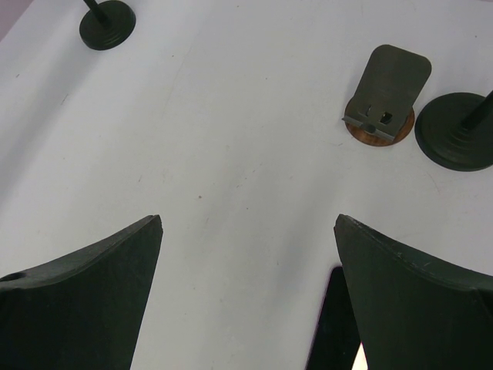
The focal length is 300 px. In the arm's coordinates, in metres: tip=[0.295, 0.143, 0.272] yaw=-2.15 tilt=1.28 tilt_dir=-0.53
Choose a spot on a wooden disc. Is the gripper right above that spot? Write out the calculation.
Wooden disc: at (358, 132)
Going straight down, the gripper lands at: (286, 276)
Offset right in the image ~ 0.113 m
Offset up in the image ~ 0.190 m
Image right, in the arm's axes = (cos(yaw), sin(yaw)) = (cos(-2.15), sin(-2.15)) = (-0.547, -0.837)
Image up, in the arm's axes = (-sin(yaw), cos(yaw)) = (0.837, -0.547)
Move = offset right * image right + offset up * image up = 0.113 * (-0.547, -0.837) + 0.190 * (0.837, -0.547) = (0.097, -0.199) m
New position = tip + move = (0.295, 0.143) + (0.097, -0.199) = (0.392, -0.056) m
Length of the move = sqrt(0.097**2 + (-0.199)**2) = 0.221 m
Lined up (within 0.02 m)? 0.221 >= 0.02, so no
